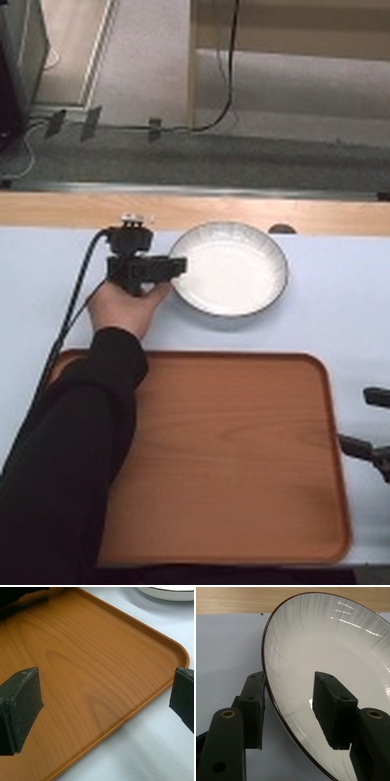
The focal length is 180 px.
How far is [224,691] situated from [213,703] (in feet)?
0.042

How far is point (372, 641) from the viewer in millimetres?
252

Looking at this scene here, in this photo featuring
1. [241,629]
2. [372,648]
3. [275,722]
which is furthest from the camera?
[372,648]

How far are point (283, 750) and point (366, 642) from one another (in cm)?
19.0

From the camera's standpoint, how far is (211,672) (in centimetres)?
13.2

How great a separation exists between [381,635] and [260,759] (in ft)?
0.746

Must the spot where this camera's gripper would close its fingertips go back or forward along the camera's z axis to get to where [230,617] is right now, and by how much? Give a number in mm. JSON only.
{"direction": "forward", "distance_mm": 53}

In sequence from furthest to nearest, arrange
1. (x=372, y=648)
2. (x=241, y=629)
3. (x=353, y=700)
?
(x=372, y=648)
(x=241, y=629)
(x=353, y=700)

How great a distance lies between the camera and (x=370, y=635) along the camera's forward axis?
0.826ft

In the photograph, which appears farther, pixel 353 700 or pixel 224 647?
pixel 224 647

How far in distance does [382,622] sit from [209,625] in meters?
0.223

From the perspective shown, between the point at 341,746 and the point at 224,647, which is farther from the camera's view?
the point at 224,647

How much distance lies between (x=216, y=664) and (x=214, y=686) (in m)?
0.019

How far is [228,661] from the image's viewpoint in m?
0.142

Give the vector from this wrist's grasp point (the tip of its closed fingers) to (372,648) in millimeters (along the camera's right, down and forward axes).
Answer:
(111, -50, 140)

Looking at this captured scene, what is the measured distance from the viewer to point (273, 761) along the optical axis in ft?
0.418

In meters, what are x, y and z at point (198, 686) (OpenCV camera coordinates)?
(-0.070, 0.002, 0.122)

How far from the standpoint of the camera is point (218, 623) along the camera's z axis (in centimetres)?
15.6

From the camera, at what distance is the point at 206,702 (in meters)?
0.120

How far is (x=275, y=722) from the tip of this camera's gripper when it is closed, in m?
0.040

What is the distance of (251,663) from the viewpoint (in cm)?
15.1

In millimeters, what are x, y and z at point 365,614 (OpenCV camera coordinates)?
(96, -94, 248)

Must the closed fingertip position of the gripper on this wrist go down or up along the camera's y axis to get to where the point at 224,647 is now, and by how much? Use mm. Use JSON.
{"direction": "up", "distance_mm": 34}

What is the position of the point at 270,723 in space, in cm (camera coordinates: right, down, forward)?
(-1.8, 3.2, 13.9)

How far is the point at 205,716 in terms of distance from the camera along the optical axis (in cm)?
11.6

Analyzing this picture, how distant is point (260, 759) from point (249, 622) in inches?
4.99
